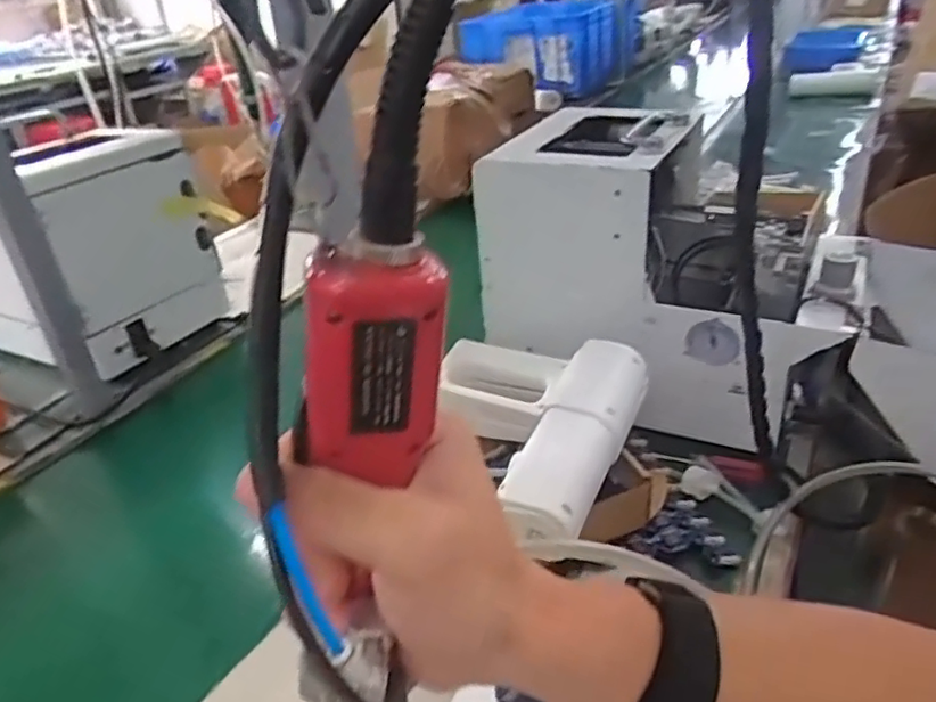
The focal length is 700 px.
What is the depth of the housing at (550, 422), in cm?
57.8
